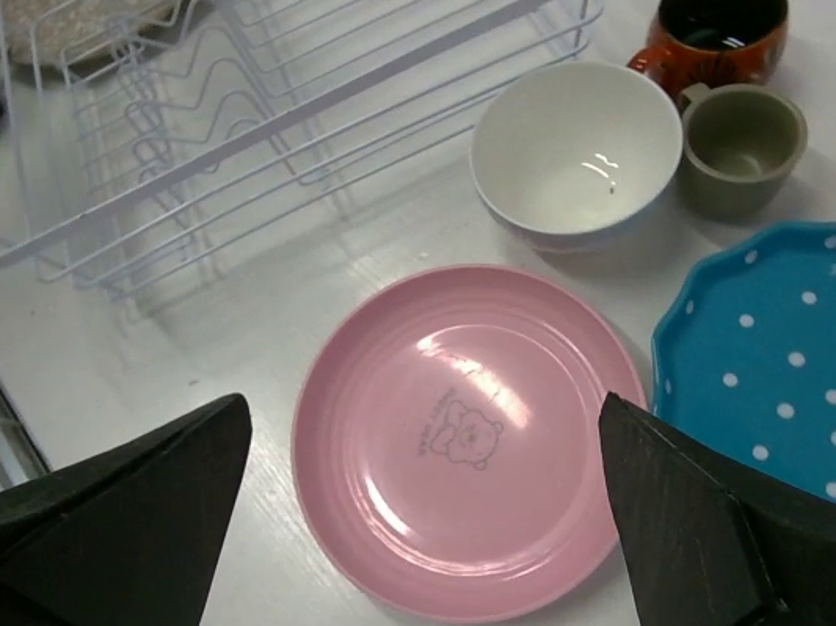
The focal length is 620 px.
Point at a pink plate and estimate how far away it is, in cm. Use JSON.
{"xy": [450, 484], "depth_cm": 35.0}
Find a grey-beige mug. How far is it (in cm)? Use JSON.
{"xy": [747, 134], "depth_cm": 36.6}
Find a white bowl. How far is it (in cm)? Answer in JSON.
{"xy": [576, 149], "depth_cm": 38.7}
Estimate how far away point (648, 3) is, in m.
0.451
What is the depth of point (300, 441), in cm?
35.9
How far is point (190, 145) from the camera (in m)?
0.494
